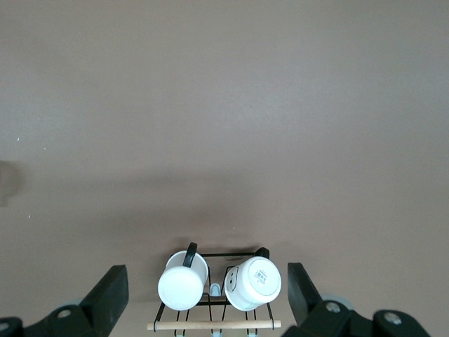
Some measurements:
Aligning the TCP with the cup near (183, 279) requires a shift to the left.
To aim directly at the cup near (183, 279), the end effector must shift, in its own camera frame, down.
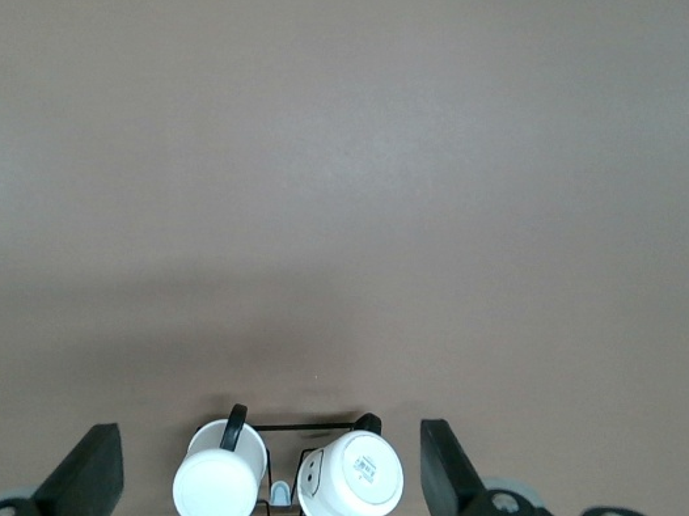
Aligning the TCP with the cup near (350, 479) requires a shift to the right.
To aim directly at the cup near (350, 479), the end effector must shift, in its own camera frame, down.
